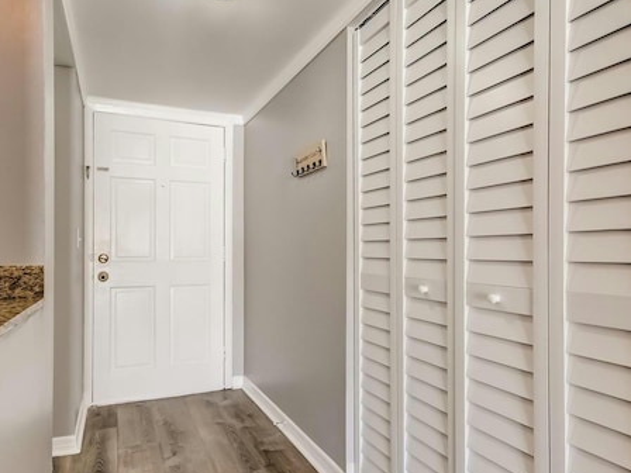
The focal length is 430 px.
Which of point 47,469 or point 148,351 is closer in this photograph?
point 47,469

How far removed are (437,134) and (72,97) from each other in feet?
6.32

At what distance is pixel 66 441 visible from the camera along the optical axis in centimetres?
218

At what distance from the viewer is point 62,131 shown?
7.23 ft

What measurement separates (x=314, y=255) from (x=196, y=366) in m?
1.58

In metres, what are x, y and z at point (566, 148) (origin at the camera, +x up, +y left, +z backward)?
(0.21, -0.59, -1.07)

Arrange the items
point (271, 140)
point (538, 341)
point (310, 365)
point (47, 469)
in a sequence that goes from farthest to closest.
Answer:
point (271, 140)
point (310, 365)
point (47, 469)
point (538, 341)

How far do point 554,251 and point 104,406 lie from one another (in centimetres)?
294

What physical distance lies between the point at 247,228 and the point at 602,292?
2617 mm

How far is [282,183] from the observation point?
8.83ft

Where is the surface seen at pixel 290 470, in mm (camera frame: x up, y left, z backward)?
(-1170, 129, -2118)

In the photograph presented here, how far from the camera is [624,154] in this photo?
0.96 m

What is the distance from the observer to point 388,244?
67.9 inches

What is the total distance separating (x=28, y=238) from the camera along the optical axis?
1267 millimetres

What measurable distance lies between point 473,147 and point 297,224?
4.28 feet

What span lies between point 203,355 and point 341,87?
2.25 m

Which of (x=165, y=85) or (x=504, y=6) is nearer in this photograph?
(x=504, y=6)

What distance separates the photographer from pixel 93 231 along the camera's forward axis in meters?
2.87

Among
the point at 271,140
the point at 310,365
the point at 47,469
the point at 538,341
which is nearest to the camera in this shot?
the point at 538,341

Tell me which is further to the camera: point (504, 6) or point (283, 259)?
point (283, 259)

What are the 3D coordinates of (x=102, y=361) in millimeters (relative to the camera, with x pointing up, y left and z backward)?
(-878, 1507, -2889)

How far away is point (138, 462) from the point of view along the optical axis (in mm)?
2122

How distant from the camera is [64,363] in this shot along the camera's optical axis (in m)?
2.20
